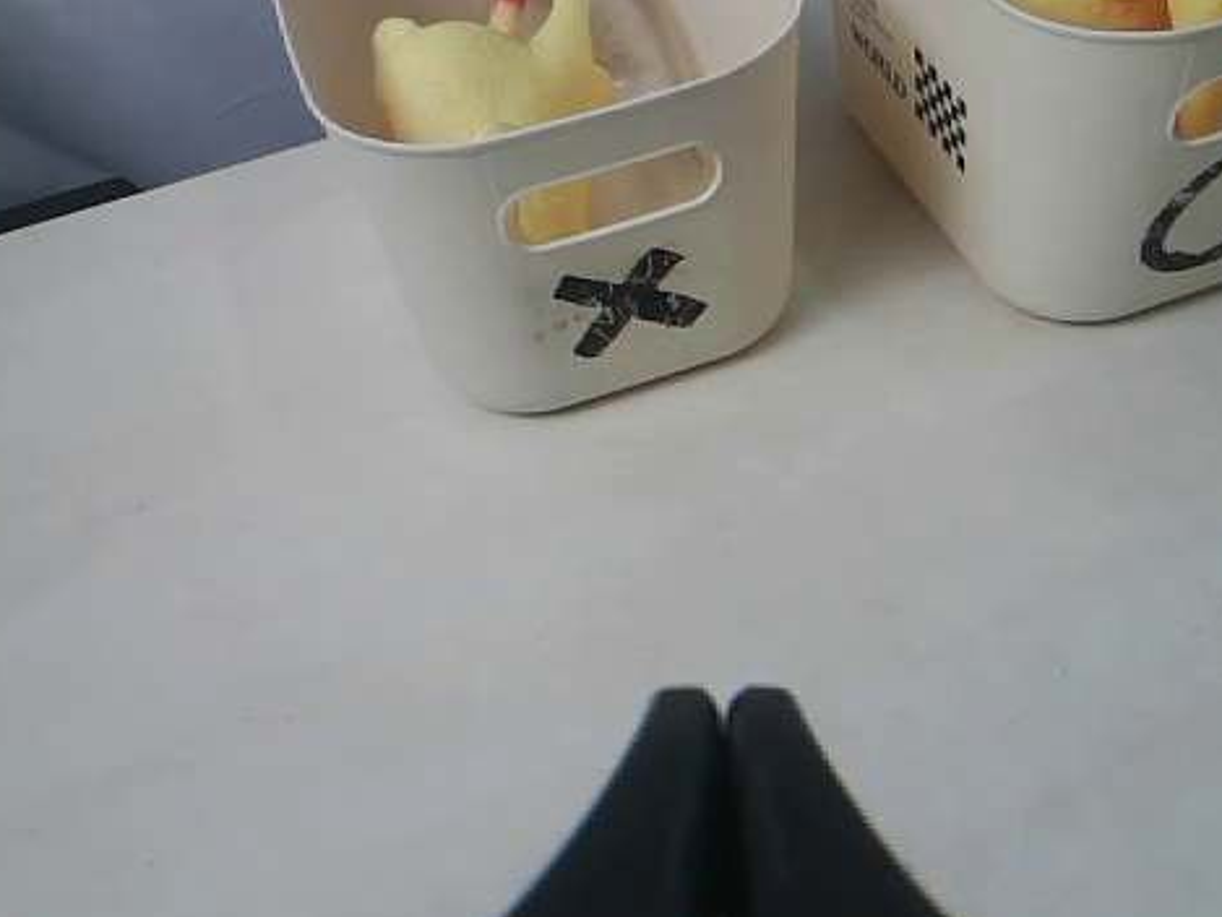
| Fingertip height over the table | 0.272 m |
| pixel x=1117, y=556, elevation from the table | 0.000 m |
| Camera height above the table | 0.383 m |
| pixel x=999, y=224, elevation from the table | 0.038 m |
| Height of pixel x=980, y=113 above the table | 0.086 m |
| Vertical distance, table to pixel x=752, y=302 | 0.030 m |
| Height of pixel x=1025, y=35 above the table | 0.128 m |
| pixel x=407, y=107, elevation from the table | 0.107 m |
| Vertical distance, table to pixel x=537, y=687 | 0.000 m |
